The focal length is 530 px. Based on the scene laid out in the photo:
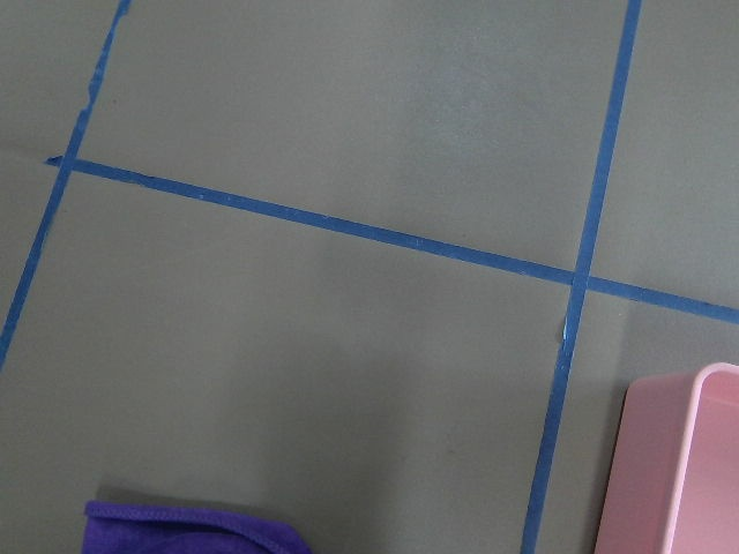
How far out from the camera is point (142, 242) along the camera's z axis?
403 millimetres

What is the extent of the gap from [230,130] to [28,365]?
0.230 m

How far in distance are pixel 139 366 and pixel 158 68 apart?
23.4 centimetres

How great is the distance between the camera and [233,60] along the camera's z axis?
423mm

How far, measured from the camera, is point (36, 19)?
0.439 m

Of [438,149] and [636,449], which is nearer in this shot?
[636,449]

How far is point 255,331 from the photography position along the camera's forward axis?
1.276ft

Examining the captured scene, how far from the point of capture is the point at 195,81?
42.2 centimetres

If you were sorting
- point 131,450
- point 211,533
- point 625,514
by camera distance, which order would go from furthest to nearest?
1. point 131,450
2. point 211,533
3. point 625,514

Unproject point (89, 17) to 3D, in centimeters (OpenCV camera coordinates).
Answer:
(-23.1, -21.1, 43.6)

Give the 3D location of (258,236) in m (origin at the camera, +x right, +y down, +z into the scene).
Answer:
(-0.084, -0.029, 0.400)

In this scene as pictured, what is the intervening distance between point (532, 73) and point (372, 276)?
19.9cm

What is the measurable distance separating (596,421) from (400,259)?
0.579 feet

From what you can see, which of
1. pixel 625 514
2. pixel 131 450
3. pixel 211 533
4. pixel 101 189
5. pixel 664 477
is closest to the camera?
pixel 664 477

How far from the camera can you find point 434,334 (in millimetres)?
382

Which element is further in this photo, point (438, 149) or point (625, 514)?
point (438, 149)

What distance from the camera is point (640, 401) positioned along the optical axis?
0.337 meters

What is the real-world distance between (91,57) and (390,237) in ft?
0.934

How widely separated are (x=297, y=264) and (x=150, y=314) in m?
0.114

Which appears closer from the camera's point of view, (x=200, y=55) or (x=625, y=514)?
(x=625, y=514)

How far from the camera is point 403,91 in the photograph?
41.2cm

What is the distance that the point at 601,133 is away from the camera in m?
0.398

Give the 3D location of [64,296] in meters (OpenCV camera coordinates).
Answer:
(-0.230, 0.016, 0.400)
